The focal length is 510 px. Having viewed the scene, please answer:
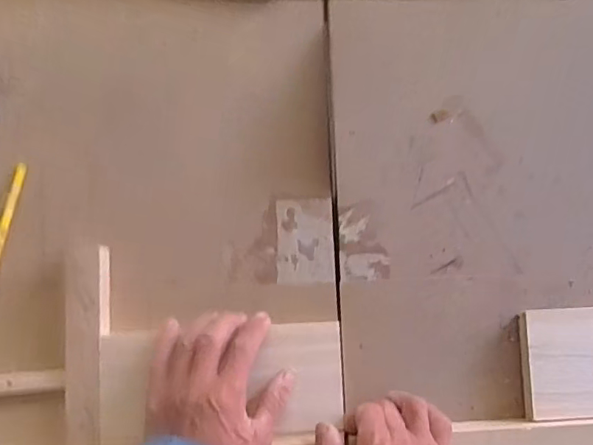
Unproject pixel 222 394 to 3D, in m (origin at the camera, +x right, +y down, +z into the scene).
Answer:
(-0.057, 0.137, 0.401)

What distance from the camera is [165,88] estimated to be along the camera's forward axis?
53.1 cm

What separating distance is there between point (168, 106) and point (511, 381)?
0.429 metres

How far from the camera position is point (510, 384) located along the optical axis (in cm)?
45.4

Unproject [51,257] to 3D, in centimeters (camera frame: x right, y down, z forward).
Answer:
(-23.0, 3.6, 51.2)

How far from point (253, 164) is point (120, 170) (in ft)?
0.423

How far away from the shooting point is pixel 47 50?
0.531 meters

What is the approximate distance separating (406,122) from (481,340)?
0.226 meters

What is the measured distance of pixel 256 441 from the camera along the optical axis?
408mm

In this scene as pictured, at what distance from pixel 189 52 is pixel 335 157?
6.90 inches

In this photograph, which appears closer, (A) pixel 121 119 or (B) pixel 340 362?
(B) pixel 340 362

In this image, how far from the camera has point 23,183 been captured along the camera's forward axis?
1.713 feet

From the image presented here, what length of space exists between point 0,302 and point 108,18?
291mm

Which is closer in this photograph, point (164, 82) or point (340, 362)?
point (340, 362)

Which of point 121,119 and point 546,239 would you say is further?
point 121,119

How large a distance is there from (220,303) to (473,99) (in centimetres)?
31.9

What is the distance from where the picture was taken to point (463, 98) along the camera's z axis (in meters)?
0.499

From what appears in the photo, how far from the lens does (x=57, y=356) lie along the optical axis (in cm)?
48.1

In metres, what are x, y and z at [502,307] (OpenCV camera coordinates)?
(0.203, 0.083, 0.470)

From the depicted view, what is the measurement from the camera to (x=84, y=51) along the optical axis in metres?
0.531

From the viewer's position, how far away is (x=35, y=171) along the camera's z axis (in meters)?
0.524
